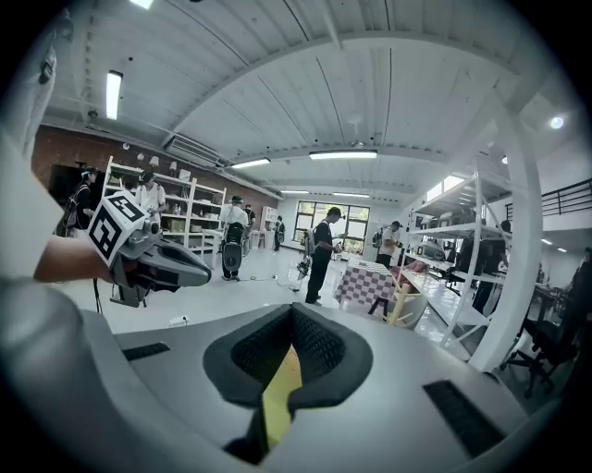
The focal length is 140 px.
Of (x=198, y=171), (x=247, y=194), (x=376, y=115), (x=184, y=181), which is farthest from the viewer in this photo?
(x=247, y=194)

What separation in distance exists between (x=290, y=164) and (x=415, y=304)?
13.260 feet

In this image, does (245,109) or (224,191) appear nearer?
(245,109)

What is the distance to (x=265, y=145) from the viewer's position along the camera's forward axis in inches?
113.95

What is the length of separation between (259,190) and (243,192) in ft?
2.19

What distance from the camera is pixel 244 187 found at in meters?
5.12

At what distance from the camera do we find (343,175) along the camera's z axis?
12.688 feet

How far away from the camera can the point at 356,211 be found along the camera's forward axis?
17.850 feet

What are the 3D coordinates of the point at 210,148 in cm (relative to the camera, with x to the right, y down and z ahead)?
(-220.8, -223.0, 302.8)

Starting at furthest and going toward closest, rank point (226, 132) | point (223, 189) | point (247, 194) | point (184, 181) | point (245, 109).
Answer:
point (247, 194) > point (223, 189) > point (184, 181) > point (226, 132) > point (245, 109)

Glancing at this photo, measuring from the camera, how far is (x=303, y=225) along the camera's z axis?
17.868 feet

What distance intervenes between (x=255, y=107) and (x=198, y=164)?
2.77 m

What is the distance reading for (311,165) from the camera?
367.0cm

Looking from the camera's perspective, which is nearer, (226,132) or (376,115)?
(376,115)

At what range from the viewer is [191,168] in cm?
333.0

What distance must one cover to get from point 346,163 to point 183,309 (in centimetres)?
417.2

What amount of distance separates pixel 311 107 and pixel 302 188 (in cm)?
354.9

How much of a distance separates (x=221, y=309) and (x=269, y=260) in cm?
269.9

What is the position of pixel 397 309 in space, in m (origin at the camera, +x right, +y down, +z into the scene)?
(0.308, 0.231, 0.330)

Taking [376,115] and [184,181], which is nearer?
[376,115]

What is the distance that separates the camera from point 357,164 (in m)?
3.09

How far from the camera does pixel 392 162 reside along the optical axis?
2491 millimetres

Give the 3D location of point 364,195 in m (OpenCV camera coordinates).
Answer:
(2.333, -1.236, 4.249)
